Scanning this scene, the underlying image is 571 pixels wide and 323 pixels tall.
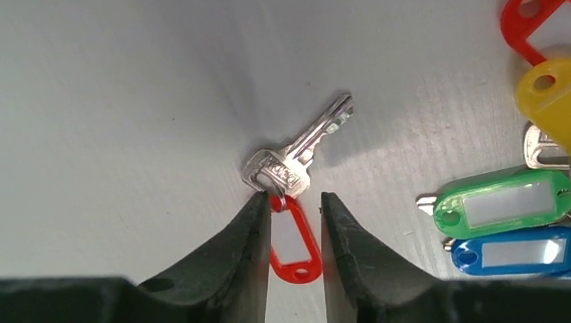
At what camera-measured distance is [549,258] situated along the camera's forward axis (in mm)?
163

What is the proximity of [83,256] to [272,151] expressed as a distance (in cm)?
11.3

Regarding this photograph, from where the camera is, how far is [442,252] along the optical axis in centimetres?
17.5

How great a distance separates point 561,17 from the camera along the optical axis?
0.12 m

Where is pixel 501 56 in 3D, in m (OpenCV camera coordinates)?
(0.067, -0.033, 0.132)

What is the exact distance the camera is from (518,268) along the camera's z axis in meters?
0.17

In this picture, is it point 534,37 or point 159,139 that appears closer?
point 534,37

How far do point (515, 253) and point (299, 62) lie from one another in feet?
0.36

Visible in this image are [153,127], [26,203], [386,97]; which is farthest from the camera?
[26,203]

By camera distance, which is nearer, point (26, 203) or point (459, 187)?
point (459, 187)

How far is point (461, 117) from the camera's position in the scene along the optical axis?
144mm

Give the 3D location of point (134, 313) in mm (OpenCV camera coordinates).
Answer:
(-13, 13, 37)

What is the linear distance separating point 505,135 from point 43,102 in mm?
169

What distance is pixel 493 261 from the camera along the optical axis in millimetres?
168

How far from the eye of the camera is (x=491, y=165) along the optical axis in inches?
5.99

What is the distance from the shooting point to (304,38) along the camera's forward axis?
139mm

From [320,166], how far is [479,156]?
0.187 feet

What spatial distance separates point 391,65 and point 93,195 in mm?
134

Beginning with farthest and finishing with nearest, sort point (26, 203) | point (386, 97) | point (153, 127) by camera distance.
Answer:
point (26, 203)
point (153, 127)
point (386, 97)

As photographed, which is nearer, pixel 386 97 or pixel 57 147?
pixel 386 97

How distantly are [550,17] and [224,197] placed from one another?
5.08 inches

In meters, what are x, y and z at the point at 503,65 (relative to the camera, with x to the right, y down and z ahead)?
(0.069, -0.030, 0.133)

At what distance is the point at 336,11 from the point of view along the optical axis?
13.3 centimetres
